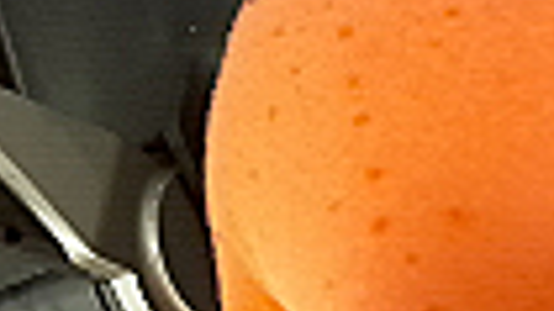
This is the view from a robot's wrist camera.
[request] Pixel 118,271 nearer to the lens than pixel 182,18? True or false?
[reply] True.
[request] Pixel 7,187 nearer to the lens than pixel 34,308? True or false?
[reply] True.
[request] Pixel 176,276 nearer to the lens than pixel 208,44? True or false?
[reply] True.
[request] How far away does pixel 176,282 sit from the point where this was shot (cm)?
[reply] 25.0 cm.
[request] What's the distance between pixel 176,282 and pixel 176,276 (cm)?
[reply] 0.3 cm.
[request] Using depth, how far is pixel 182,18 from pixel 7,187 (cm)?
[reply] 14.6 cm.
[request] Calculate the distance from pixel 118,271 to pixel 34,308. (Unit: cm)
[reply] 7.2 cm.
